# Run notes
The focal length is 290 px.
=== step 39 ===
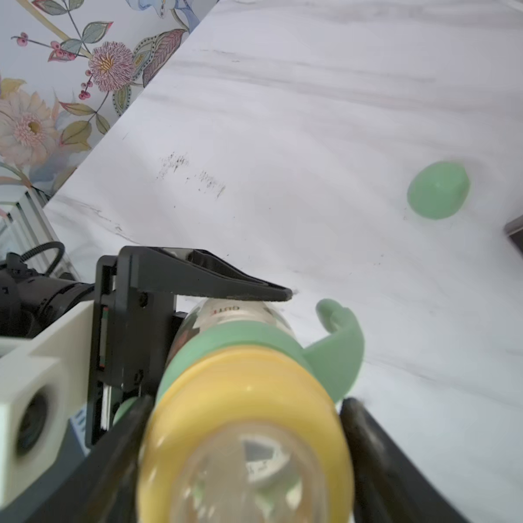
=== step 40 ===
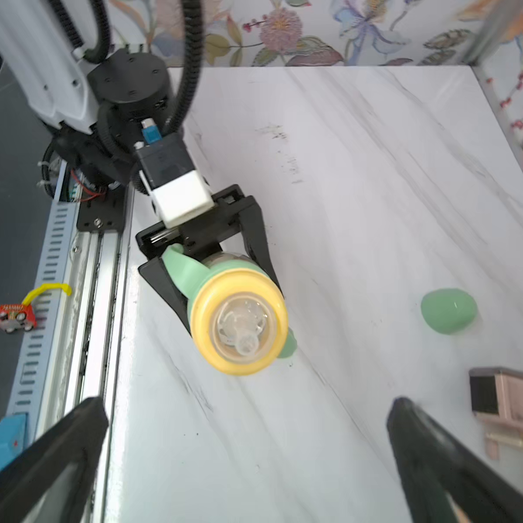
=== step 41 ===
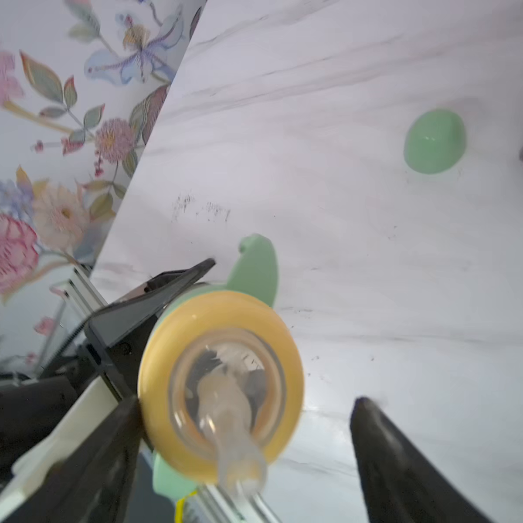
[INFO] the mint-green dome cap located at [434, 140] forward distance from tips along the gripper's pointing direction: 10 in.
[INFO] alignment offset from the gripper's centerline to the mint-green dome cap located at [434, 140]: 7 in right, 2 in up.
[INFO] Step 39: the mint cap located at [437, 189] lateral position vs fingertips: 8 in right.
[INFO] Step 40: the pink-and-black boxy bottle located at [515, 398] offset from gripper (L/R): 12 in right.
